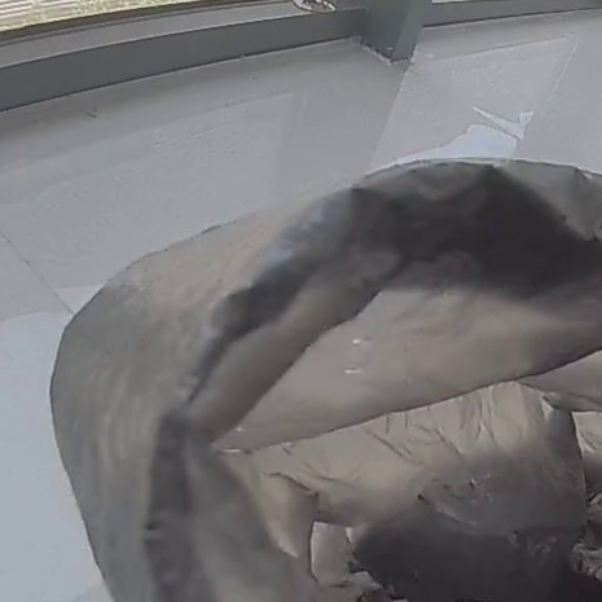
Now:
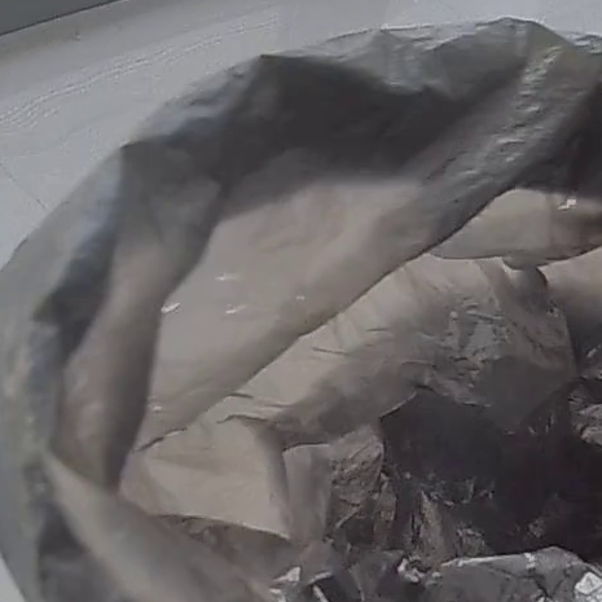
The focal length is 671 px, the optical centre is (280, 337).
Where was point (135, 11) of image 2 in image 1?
[152, 87]
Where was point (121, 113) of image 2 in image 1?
[126, 193]
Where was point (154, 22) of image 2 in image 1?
[170, 101]
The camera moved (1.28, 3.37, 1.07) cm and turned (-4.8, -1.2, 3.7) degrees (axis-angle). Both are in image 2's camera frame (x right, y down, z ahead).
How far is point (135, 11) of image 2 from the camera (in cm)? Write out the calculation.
Match in image 1: (152, 87)
Lens distortion: too large to triangulate
Estimated depth ≈ 77.9 cm
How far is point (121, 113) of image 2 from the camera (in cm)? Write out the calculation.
Match in image 1: (126, 193)
Lens distortion: too large to triangulate
Estimated depth ≈ 63.5 cm
